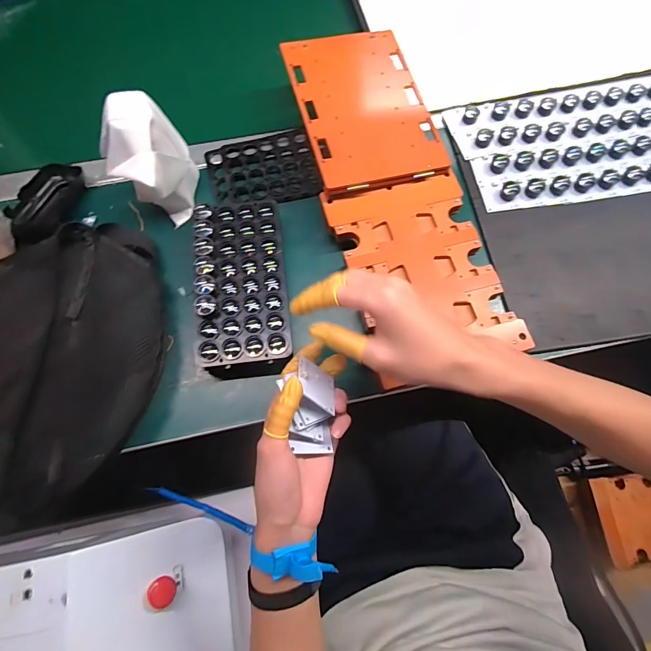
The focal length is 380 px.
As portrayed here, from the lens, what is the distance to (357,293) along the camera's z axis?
0.943 ft

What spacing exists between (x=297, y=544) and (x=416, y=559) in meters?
0.263

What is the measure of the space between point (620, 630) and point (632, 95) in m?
0.935

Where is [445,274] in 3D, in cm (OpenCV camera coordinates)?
(13.7, -5.7, 43.1)

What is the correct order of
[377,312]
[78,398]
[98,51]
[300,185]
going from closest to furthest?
[377,312]
[78,398]
[300,185]
[98,51]

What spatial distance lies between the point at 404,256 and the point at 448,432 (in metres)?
0.258

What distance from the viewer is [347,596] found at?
0.472 meters

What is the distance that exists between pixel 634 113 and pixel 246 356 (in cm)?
61.5

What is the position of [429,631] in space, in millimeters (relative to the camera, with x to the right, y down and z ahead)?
(112, 329, 407)

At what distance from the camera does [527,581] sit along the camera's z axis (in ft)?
1.515

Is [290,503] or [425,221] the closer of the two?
[290,503]

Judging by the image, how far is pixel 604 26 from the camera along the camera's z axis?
0.591 metres

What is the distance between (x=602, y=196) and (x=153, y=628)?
739 mm

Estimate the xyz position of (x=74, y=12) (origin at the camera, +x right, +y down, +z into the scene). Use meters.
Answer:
(-0.450, -0.562, 0.681)

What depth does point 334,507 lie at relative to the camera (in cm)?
51.6

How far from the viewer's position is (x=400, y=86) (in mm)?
488

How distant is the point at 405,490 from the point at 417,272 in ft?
0.997

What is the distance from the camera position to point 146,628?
1.318 ft

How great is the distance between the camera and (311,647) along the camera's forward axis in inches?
13.10

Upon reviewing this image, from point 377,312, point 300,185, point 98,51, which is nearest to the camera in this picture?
point 377,312

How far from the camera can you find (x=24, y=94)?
73.7 centimetres

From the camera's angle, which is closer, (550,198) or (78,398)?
(78,398)

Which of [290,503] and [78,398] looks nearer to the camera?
[290,503]
